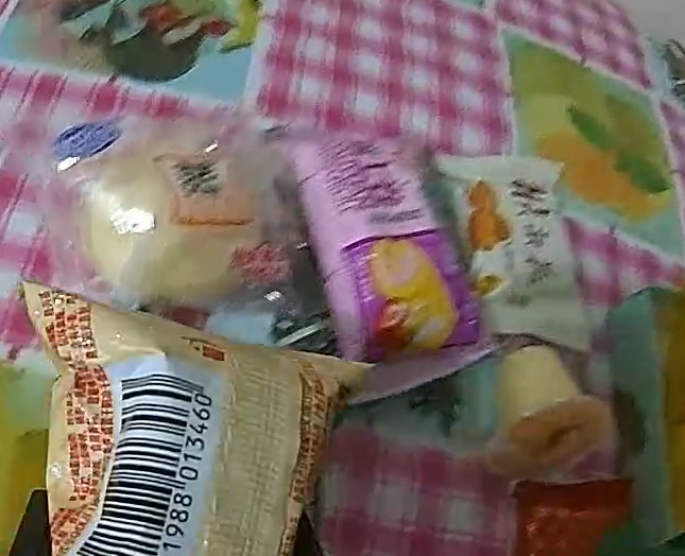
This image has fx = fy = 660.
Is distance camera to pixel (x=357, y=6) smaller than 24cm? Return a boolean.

false

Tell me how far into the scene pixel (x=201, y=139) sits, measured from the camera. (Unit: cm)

20.4

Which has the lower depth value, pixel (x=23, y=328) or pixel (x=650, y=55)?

pixel (x=23, y=328)

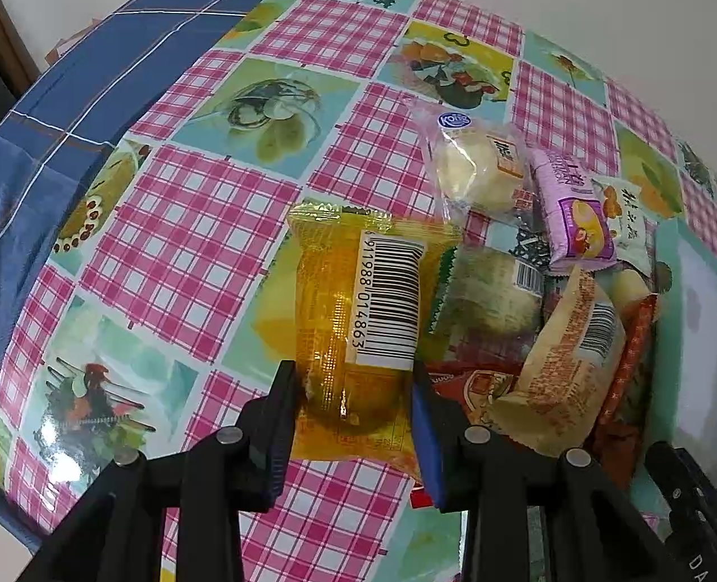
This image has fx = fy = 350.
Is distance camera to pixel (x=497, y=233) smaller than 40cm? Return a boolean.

true

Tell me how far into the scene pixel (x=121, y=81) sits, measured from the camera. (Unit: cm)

24.9

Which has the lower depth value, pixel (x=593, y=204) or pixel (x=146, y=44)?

pixel (x=593, y=204)

